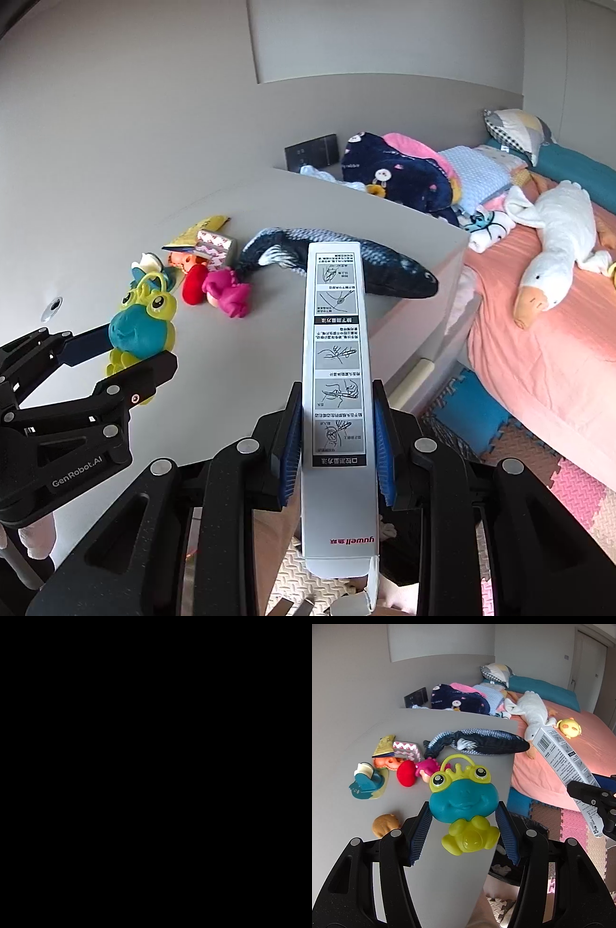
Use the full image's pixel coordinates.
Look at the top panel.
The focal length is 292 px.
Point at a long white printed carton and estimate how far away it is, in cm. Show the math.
Pixel: (338, 379)
Endpoints: (303, 410), (372, 408)
Apparent size = sqrt((372 - 303)^2 + (410 - 408)^2) = 69 px
Physical size ≈ 2.5 cm
Distance = focal length * physical size / apparent size = 292 * 2.5 / 69 = 10.6 cm
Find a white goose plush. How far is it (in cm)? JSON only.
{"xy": [551, 242], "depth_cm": 69.0}
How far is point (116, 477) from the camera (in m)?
0.178
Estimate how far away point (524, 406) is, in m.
0.785
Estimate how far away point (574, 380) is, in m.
0.597
